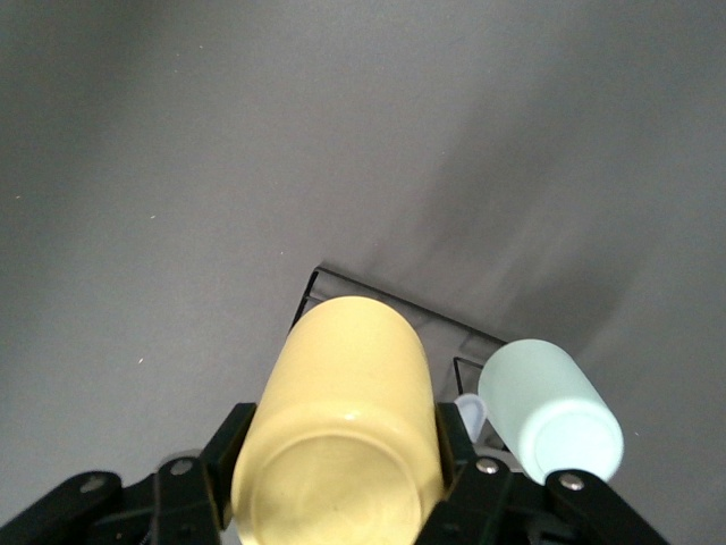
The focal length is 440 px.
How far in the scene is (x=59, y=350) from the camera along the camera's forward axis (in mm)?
389

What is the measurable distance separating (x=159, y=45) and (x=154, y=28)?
1.2 centimetres

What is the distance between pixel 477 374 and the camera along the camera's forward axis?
39.8 centimetres

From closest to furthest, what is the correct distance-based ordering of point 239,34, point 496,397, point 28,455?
1. point 496,397
2. point 239,34
3. point 28,455

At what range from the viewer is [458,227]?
371 millimetres

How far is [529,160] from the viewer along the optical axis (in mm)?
360

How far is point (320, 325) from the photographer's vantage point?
0.168 meters

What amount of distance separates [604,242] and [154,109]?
389 millimetres

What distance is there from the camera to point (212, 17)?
1.097 ft

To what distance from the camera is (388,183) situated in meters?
0.363

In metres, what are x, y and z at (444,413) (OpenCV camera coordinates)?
(0.026, 0.046, 0.145)

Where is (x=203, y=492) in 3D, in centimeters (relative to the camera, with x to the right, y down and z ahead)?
(-3.7, 5.0, 10.0)

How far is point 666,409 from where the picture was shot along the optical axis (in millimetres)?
409

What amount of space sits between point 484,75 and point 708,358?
12.84 inches

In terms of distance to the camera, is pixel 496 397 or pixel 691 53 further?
pixel 691 53

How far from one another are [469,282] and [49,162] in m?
0.363

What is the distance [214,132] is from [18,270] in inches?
8.27

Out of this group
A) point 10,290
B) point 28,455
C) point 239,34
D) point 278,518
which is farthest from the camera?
point 28,455

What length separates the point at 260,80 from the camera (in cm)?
34.4

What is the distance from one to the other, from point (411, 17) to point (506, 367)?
270mm

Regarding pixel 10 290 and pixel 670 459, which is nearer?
pixel 10 290

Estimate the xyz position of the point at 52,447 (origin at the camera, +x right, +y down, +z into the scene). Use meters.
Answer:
(-0.295, 0.163, 0.409)
